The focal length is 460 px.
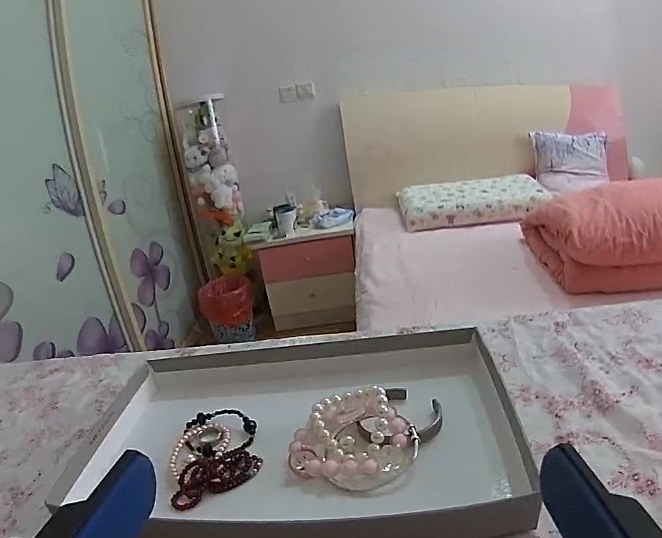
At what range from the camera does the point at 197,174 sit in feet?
7.071

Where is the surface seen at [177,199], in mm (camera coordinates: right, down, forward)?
(-793, -372, 2300)

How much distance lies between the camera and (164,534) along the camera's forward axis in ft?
0.777

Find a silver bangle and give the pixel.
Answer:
[358,439]

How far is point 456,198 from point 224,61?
134.2 cm

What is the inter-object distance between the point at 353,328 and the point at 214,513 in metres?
1.825

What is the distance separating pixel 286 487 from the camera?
0.291 meters

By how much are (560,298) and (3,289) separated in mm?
1539

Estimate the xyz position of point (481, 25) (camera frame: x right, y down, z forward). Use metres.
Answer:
(0.737, -1.245, 2.028)

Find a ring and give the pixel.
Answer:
(207,434)

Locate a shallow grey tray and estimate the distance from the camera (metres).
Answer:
(463, 425), 0.322 metres

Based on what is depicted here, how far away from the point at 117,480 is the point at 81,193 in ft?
5.558

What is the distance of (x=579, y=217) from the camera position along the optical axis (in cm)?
112.4

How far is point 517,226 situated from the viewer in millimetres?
1752

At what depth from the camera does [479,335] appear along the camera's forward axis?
1.261 ft

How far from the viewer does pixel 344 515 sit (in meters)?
0.260

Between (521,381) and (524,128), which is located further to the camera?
(524,128)

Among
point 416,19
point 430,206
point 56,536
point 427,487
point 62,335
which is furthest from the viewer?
point 416,19

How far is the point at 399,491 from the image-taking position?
27.2 cm

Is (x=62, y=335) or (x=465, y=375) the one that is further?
(x=62, y=335)
